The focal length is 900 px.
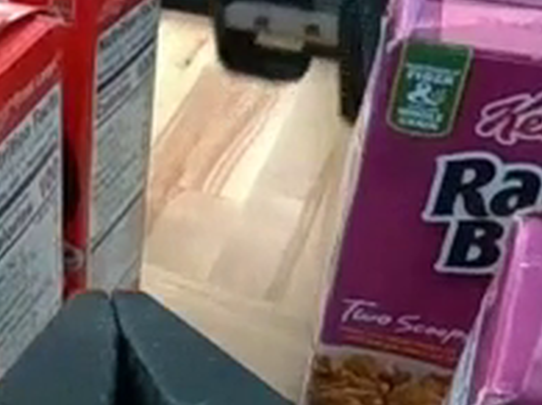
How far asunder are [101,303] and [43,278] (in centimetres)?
9.7

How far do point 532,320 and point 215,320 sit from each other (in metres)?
0.172

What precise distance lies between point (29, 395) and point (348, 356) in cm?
15.7

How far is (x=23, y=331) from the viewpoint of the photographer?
18.9 cm

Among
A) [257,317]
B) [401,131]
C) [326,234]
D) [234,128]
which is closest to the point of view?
[401,131]

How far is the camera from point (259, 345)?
27.4 centimetres

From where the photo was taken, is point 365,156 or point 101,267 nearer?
point 365,156

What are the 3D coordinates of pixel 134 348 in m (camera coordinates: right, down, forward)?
(-0.013, 0.014, 0.088)

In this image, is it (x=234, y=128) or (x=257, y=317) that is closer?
(x=257, y=317)

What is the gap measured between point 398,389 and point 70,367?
0.513 feet

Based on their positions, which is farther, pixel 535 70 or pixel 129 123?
pixel 129 123

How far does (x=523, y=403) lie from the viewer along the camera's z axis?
0.109m

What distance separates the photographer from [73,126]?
0.204 meters

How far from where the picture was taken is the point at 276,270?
0.540 m

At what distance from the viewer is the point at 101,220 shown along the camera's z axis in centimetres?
22.8

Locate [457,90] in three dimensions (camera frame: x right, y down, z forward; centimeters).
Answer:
(3.3, -2.1, 18.3)

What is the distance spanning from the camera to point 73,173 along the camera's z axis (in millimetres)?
212

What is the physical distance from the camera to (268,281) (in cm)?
53.0

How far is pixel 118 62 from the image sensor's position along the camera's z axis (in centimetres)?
21.2

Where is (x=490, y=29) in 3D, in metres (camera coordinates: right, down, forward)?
(0.040, -0.033, 0.185)

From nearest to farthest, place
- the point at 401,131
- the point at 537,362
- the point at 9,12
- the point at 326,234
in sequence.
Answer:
the point at 537,362 < the point at 9,12 < the point at 401,131 < the point at 326,234

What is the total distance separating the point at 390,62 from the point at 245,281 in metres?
0.351
